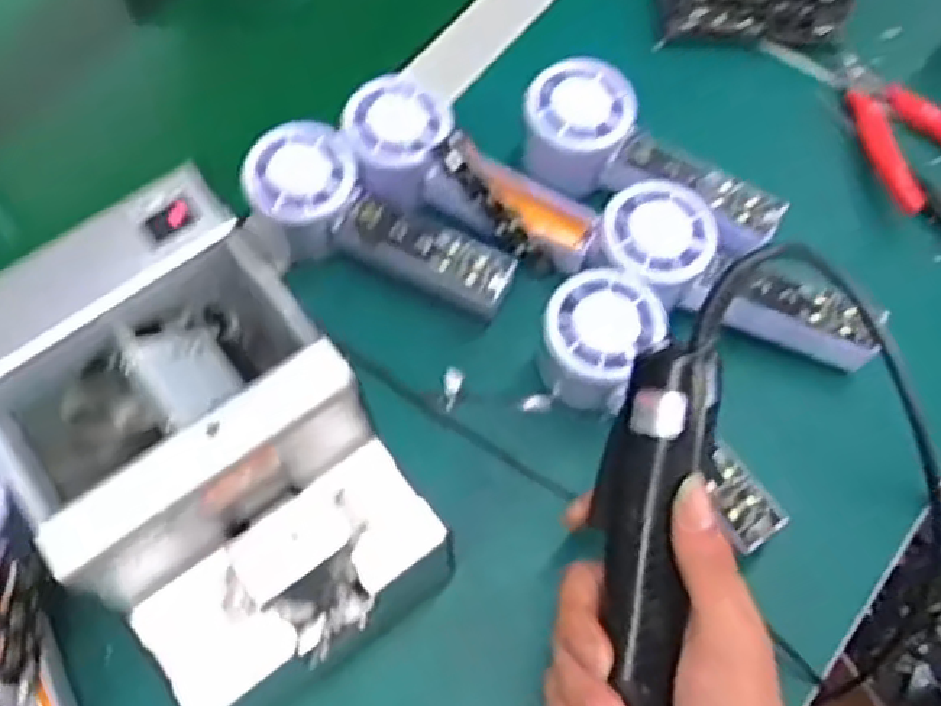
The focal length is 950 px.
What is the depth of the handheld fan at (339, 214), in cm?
50.9
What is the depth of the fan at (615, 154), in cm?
51.4
